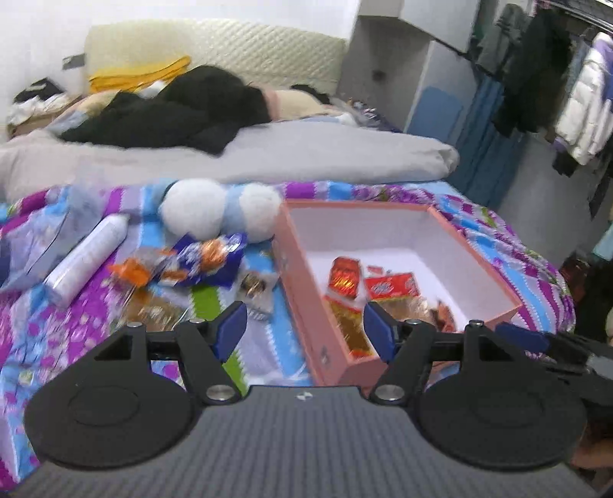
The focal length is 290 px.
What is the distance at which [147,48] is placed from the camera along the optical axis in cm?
123.7

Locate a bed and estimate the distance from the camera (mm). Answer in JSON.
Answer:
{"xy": [494, 238], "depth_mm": 725}

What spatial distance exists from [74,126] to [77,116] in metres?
0.054

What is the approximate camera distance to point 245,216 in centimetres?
48.5

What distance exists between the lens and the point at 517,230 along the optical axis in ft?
6.468

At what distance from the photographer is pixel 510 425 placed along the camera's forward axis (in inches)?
1.55

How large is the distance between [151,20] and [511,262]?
210.9cm

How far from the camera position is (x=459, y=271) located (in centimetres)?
50.0

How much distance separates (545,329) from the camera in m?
0.489

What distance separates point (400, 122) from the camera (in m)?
1.950

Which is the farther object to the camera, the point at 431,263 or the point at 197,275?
the point at 431,263

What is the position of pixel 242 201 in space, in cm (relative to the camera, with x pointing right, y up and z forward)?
(-11.2, 6.9, 48.8)

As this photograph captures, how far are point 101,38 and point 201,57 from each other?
700 mm

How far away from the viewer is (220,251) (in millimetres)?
426

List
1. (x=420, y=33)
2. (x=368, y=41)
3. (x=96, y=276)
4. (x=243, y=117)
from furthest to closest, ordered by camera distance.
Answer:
(x=368, y=41) > (x=420, y=33) > (x=243, y=117) > (x=96, y=276)

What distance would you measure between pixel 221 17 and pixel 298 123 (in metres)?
1.186

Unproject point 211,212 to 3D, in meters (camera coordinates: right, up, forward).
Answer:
(-0.162, 0.048, 0.472)

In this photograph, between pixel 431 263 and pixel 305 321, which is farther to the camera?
pixel 431 263
